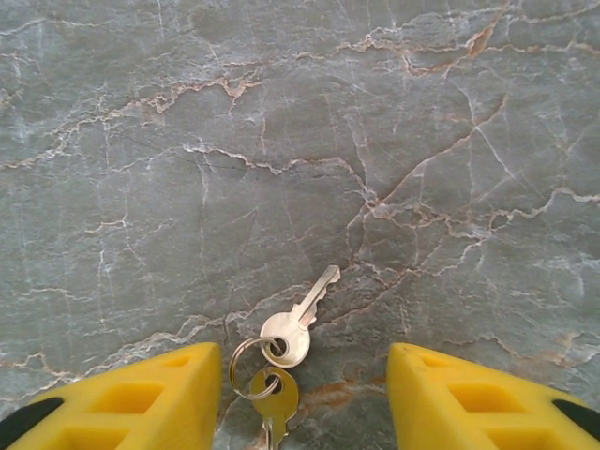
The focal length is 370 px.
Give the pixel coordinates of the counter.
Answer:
(281, 140)

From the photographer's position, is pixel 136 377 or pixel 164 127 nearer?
pixel 136 377

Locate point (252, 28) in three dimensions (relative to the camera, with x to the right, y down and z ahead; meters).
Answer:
(-0.015, -0.058, 0.110)

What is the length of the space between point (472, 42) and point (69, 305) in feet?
0.455

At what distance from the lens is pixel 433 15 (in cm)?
10.3

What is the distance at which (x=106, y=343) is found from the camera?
106 millimetres

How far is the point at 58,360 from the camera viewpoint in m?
0.107

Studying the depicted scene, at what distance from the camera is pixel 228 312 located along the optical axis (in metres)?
0.102

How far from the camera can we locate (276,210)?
0.103m

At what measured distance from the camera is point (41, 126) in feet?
0.383

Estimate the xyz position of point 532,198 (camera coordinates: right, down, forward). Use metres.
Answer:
(0.059, -0.006, 0.094)

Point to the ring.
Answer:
(247, 366)

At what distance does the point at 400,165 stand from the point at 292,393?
0.067 m

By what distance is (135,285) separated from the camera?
10.6 cm

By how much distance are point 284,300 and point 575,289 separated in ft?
0.242

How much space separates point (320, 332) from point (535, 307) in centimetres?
5.5

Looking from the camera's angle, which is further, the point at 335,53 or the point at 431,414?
the point at 335,53

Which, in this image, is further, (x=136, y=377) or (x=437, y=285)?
(x=437, y=285)

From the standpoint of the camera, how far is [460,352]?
9.3 centimetres
